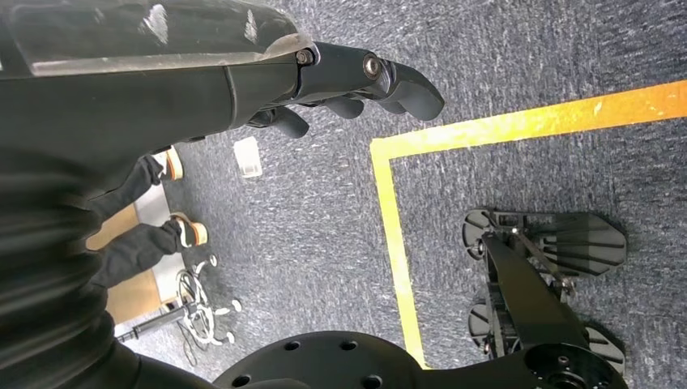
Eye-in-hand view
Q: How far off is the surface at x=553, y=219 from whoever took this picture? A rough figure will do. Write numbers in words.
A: Two hundred sixty-four millimetres
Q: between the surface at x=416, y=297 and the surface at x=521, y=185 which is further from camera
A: The surface at x=416, y=297
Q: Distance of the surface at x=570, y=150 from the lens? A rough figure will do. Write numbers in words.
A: Two hundred forty-eight millimetres
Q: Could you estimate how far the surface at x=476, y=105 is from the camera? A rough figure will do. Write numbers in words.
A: Two hundred eighty-eight millimetres
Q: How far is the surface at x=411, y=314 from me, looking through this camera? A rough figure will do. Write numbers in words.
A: Three hundred eighty-eight millimetres
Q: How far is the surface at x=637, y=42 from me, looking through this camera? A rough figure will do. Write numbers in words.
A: Two hundred ten millimetres
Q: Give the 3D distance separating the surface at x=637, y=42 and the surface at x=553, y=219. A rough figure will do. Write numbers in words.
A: One hundred twenty-four millimetres
